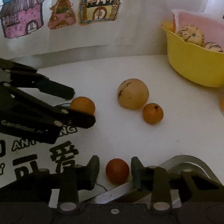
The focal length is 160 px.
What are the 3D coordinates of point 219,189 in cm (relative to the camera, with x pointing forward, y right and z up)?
(5.7, 5.2, -3.6)

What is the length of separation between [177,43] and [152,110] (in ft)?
0.498

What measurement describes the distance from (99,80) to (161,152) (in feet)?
0.524

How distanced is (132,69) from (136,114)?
4.88 inches

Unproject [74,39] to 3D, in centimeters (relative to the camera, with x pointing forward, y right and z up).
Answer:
(26.8, -7.0, 13.4)

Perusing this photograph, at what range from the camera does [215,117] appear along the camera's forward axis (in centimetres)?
24.3

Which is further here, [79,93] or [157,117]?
[79,93]

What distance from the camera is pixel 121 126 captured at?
208 mm

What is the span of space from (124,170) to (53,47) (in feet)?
0.774

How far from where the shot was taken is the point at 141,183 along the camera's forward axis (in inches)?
3.82

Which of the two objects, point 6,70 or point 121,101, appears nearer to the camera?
point 6,70

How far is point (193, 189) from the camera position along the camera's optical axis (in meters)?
0.061

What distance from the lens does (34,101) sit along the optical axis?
0.121 metres

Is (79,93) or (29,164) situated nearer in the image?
(29,164)

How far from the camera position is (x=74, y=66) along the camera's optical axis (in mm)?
299

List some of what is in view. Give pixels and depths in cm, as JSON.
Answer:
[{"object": "metal tray", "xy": [194, 164], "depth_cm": 16.3}]

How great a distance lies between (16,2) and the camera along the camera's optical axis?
17.1 centimetres

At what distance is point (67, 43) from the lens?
0.265 m
